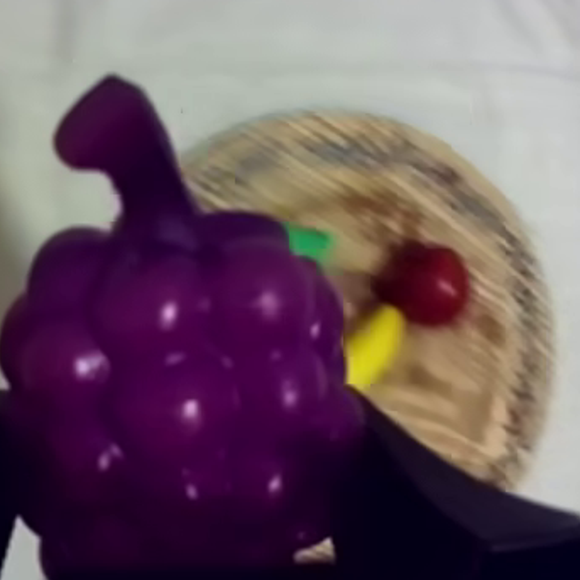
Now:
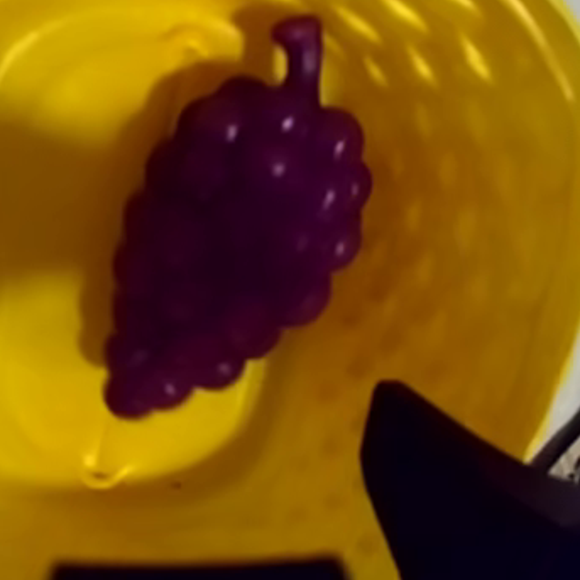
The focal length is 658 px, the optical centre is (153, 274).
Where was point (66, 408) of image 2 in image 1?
out of view
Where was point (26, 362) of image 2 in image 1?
out of view
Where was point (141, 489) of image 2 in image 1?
out of view
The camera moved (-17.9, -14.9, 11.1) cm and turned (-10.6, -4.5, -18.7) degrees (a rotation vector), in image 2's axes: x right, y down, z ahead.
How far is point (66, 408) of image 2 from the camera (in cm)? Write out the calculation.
Match in image 1: out of view, so can't triangulate
Depth by eye: about 24.8 cm
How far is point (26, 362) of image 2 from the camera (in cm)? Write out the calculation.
Match in image 1: out of view, so can't triangulate
Depth by eye: about 24.2 cm
